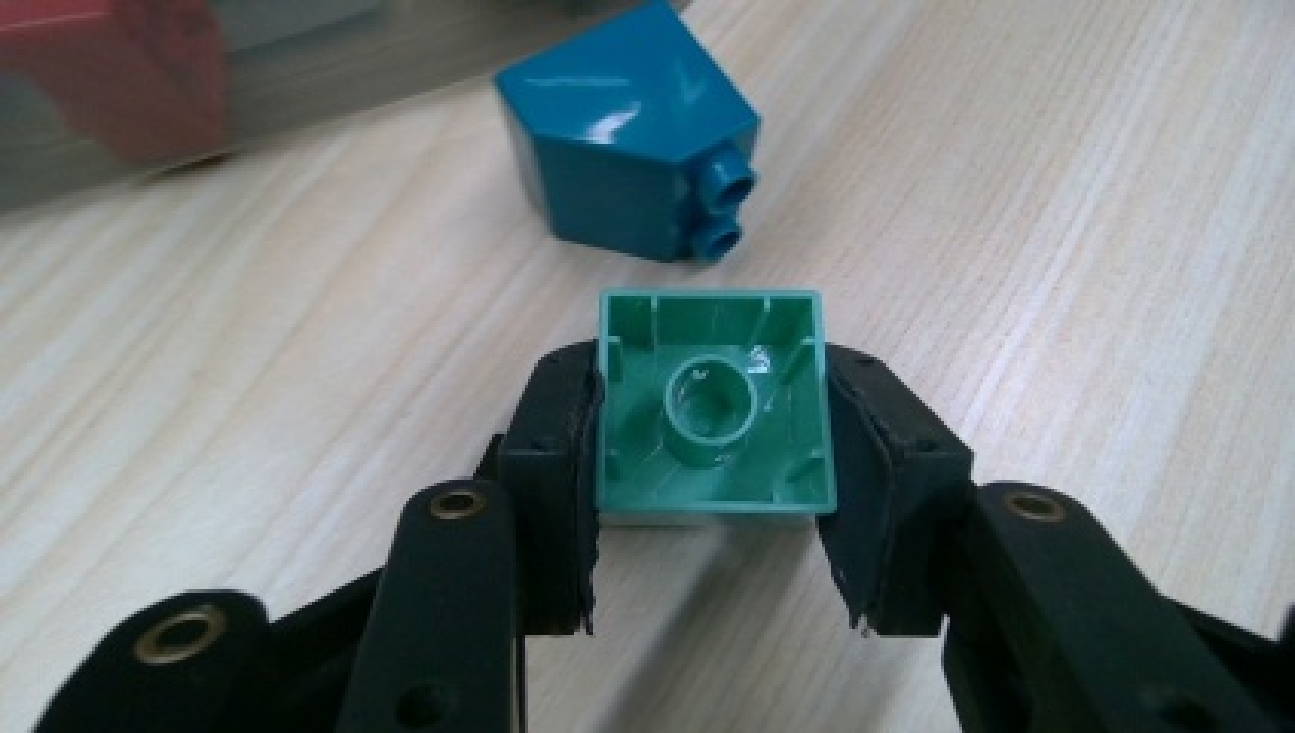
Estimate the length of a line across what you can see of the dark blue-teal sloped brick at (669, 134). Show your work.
Real span ≈ 3.9 cm
Opposite edges: (536, 199), (743, 100)
Span in pixels = √((743 - 536)² + (199 - 100)²) = 229 px
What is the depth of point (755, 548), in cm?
11.0
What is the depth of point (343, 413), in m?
0.118
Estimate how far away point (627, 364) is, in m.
0.095
